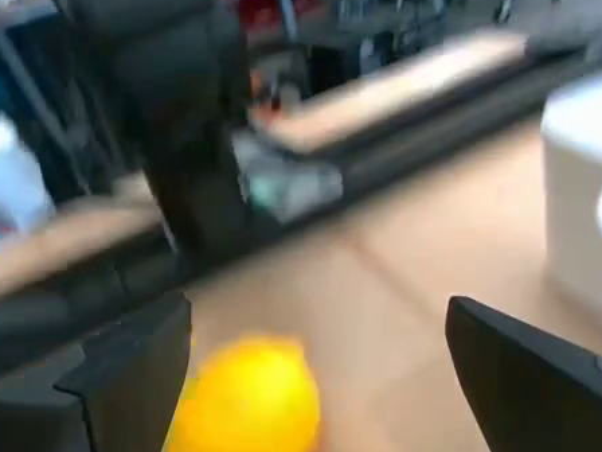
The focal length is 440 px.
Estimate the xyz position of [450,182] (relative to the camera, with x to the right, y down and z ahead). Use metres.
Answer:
(0.095, -0.028, 0.283)

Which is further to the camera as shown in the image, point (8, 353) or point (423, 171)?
point (423, 171)

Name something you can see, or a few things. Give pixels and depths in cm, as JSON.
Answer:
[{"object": "lemon", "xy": [249, 401], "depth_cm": 14.1}]

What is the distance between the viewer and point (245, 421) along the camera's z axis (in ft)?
0.45

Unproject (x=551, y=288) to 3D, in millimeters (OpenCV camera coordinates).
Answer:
(113, 28, 201)

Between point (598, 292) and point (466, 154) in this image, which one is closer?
point (598, 292)

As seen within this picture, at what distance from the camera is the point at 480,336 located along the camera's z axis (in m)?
0.09

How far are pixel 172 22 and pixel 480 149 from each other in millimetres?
216

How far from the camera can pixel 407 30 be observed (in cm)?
193.0

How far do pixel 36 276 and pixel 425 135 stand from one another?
28.0 centimetres

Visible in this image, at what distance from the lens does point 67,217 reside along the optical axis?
1.184 feet

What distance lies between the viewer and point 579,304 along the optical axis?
190 mm

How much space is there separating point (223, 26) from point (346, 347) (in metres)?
0.16

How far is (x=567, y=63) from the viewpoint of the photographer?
35.6cm

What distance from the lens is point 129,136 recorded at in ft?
0.68

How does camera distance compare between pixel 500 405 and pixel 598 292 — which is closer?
pixel 500 405

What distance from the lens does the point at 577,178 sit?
0.17 meters

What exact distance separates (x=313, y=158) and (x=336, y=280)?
0.11 meters
